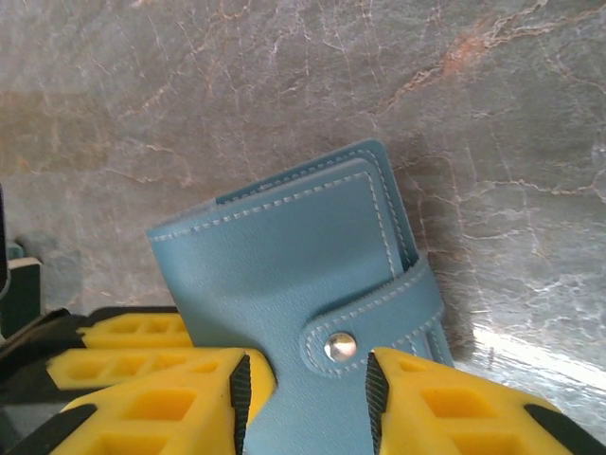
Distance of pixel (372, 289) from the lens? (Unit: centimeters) 11.1
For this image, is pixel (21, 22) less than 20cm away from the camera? No.
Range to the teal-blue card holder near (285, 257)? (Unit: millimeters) 109
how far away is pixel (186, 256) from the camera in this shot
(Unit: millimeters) 109
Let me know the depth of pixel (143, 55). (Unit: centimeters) 21.3
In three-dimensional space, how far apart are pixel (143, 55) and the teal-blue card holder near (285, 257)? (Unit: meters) 0.174
